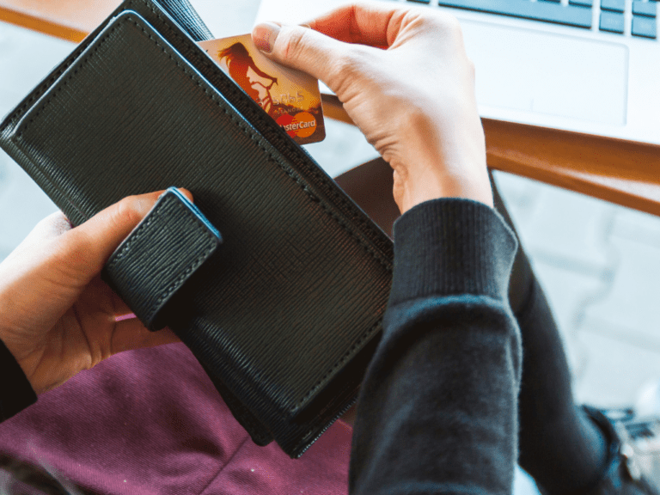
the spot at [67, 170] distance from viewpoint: 33cm
